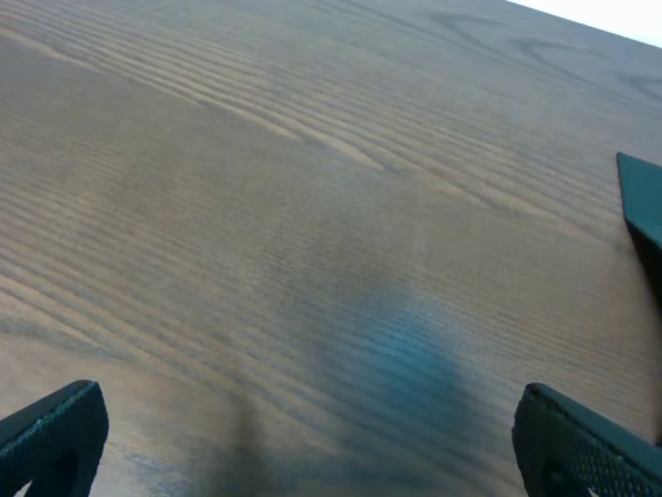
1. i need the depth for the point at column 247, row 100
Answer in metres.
0.331 metres
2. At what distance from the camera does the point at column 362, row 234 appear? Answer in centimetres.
27.5 centimetres
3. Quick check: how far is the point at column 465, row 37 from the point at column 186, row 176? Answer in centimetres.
32.7 centimetres
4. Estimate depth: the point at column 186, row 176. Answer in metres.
0.276 metres
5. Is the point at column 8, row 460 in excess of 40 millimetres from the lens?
Yes
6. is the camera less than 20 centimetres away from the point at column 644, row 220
No
